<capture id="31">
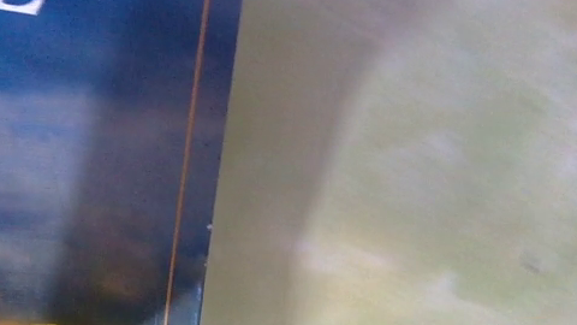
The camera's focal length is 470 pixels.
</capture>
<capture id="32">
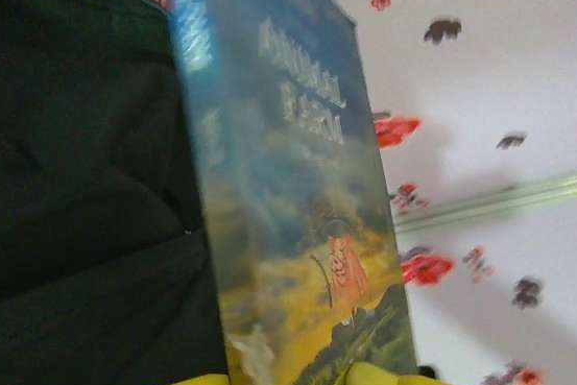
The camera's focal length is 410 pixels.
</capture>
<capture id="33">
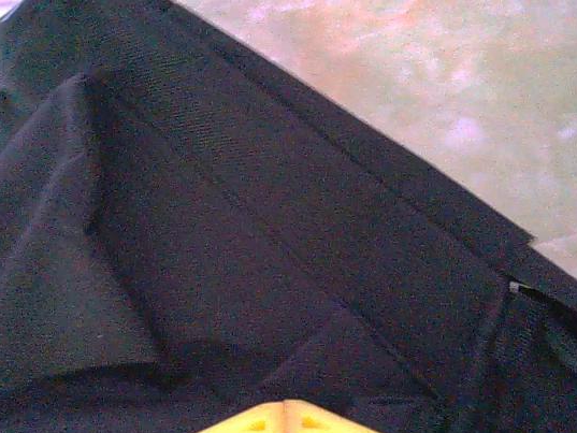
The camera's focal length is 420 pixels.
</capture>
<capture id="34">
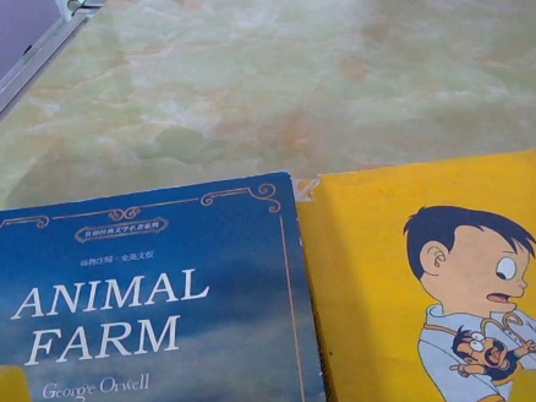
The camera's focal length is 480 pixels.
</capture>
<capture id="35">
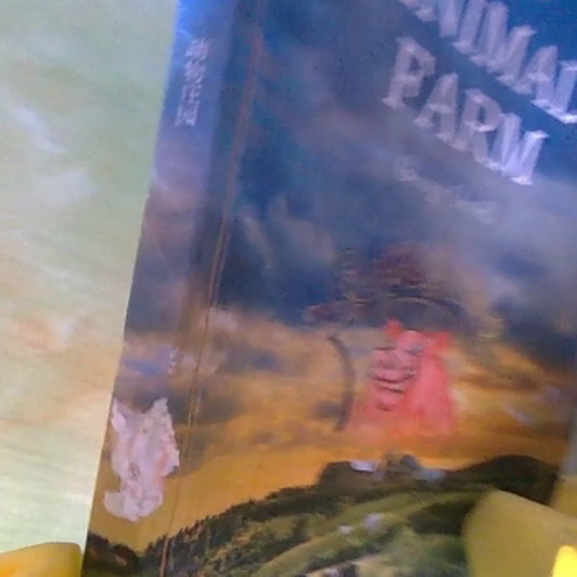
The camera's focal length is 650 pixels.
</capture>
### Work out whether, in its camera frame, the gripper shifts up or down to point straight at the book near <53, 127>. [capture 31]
Up

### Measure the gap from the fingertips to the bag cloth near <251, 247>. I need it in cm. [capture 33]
9.6 centimeters

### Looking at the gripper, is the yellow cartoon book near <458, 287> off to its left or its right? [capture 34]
Right

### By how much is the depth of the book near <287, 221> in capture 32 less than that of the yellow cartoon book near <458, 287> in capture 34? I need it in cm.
6.6 centimeters

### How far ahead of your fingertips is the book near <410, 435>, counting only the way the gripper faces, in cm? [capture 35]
4.5 centimeters

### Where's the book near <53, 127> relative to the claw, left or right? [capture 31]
Left

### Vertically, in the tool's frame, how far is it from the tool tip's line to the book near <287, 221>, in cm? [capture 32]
Up 2.4 centimeters

